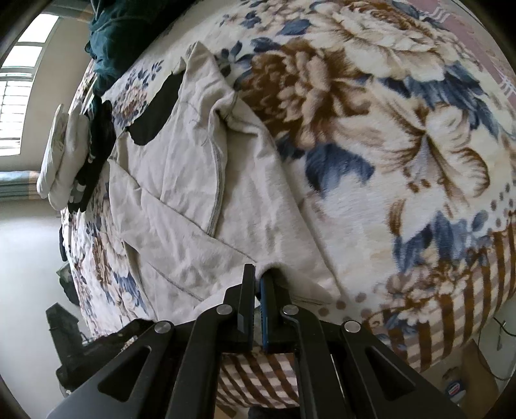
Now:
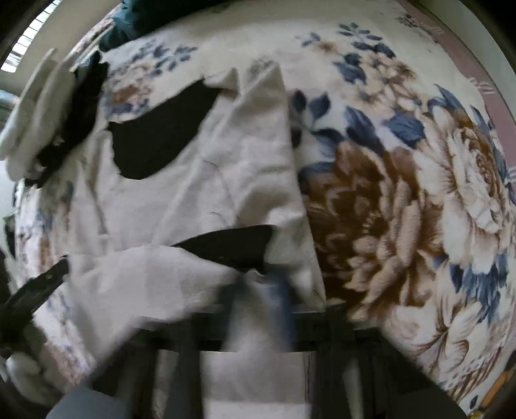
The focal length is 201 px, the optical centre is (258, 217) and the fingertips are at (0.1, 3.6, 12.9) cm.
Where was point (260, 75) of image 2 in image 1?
[191, 52]
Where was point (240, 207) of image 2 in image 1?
[200, 109]
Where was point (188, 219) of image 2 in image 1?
[181, 134]
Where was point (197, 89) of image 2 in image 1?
[171, 79]
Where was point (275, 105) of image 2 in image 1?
[206, 59]
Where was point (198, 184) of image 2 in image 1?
[181, 115]
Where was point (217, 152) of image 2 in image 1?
[185, 95]
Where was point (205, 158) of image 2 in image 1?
[181, 102]
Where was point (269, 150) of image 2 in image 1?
[207, 78]
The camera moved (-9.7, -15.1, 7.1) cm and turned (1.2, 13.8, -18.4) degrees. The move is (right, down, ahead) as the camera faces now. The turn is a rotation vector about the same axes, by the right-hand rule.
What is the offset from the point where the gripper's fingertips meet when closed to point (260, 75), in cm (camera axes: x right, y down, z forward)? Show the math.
Same point in image 1: (191, 52)
Lens distortion: too large to triangulate
Depth by eye ≈ 13.7 cm
Right of the camera ≈ 0.1 cm
Down from the camera ≈ -11.9 cm
Offset = (right, down, depth) − fingertips = (0.1, -11.9, 13.7) − (0.1, 3.6, 12.9) = (0.0, -15.5, 0.8) cm
Would closing now pinch that exact spot? no
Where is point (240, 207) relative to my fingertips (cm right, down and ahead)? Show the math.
Same point in image 1: (200, 109)
Lens distortion: too large to triangulate
Depth by eye ≈ 14.7 cm
Right of the camera = (x − centre x) × depth ÷ focal length = (240 − 258) × 14.7 ÷ 201 = -1.3 cm
Down from the camera = (y − centre y) × depth ÷ focal length = (207 − 217) × 14.7 ÷ 201 = -0.7 cm
Offset = (right, down, depth) − fingertips = (-1.3, -0.7, 14.7) − (0.1, 3.6, 12.9) = (-1.4, -4.3, 1.8) cm
Would closing now pinch that exact spot? no
